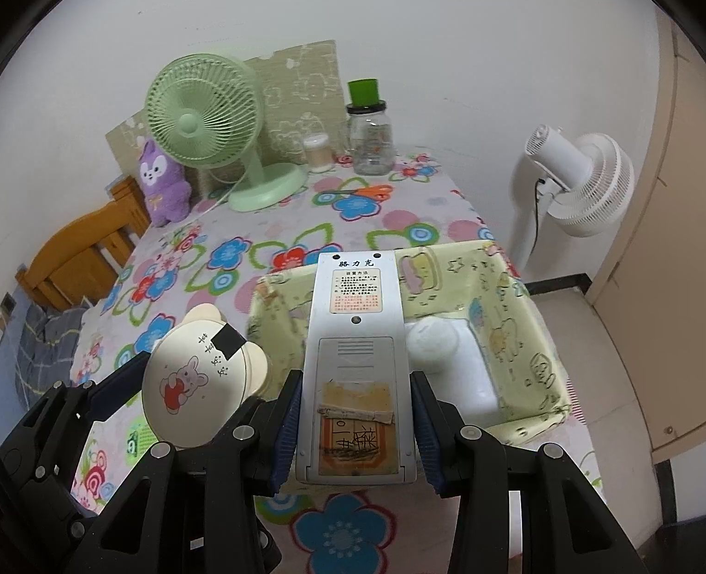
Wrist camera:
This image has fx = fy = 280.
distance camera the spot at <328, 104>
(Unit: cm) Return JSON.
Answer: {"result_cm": 53}
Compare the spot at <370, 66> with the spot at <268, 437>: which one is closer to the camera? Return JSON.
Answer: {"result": "spot at <268, 437>"}
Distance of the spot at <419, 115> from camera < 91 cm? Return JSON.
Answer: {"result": true}
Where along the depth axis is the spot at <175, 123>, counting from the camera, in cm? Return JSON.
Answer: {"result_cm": 33}
